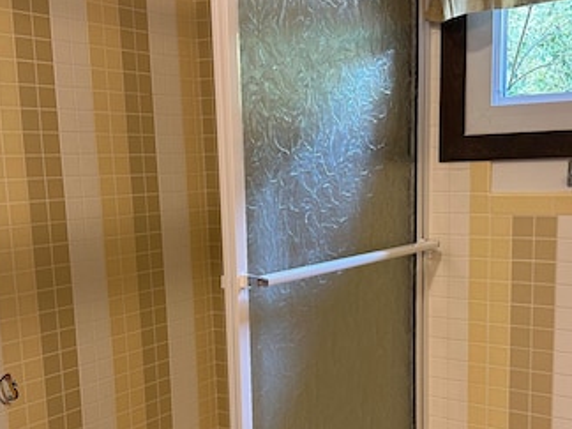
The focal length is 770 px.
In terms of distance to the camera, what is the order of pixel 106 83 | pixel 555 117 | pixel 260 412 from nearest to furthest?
pixel 260 412, pixel 555 117, pixel 106 83

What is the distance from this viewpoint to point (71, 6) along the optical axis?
2.16 metres

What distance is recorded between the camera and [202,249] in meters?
2.54

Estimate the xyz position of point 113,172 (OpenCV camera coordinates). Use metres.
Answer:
(-0.49, -0.12, 2.25)

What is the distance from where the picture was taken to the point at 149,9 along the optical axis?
2.39 meters

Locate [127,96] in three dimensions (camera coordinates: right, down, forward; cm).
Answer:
(-46, -34, 231)

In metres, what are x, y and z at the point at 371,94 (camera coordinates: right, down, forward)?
(0.21, -0.29, 1.89)

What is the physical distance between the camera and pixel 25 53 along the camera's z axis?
2032 mm

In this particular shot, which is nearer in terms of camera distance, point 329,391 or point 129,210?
point 329,391

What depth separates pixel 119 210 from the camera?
227 cm

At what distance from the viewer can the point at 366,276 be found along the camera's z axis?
1.90m

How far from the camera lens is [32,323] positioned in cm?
203

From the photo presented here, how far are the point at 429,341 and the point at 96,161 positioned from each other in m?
1.06

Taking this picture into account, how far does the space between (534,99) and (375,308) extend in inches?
25.9

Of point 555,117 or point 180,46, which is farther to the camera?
point 180,46

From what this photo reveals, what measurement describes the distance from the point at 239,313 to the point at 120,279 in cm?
89

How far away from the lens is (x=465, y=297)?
2.05 meters

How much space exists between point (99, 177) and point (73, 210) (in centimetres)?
13

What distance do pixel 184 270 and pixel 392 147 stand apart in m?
0.85

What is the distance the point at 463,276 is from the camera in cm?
205

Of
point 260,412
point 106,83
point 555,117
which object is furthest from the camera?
point 106,83

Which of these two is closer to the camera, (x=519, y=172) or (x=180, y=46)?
(x=519, y=172)

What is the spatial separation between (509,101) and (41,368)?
141 cm
